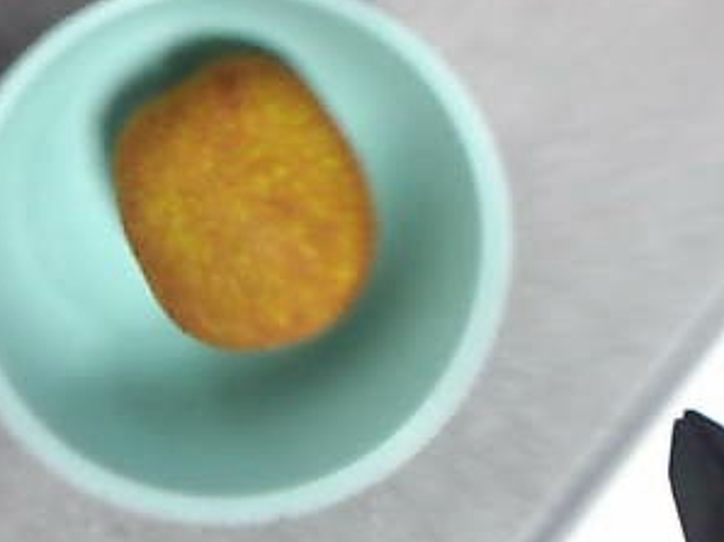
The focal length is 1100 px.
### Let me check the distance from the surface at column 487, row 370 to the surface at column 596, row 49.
0.092 m.

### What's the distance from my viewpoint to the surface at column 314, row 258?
0.255 m.

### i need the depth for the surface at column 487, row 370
0.310 m.

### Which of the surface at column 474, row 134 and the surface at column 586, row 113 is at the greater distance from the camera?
The surface at column 586, row 113.

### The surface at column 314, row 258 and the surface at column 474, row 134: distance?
0.047 m.

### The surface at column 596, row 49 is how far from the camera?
0.292 m.

